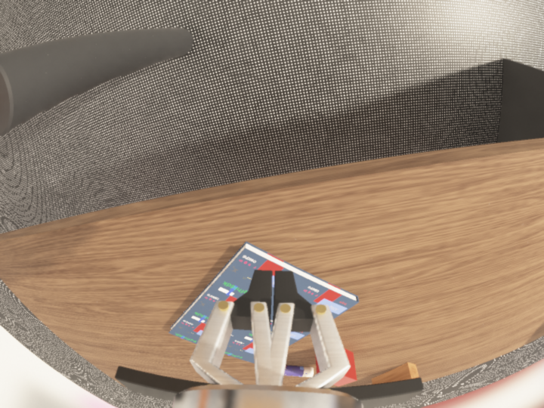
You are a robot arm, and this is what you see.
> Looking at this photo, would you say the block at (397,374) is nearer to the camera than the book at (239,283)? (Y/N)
N
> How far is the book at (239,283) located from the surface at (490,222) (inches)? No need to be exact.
12 in
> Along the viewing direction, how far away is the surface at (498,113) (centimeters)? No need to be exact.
76 cm
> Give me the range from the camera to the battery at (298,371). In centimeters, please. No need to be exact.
45 cm
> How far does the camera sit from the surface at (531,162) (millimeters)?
215 mm
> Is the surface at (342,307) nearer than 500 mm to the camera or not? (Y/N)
Y
